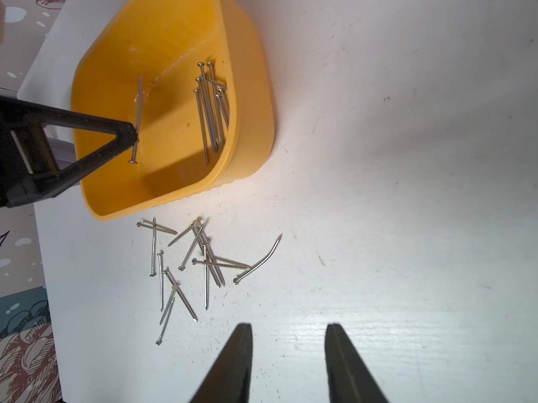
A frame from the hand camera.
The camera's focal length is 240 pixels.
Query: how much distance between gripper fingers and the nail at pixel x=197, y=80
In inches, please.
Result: Something like 9.7 inches.
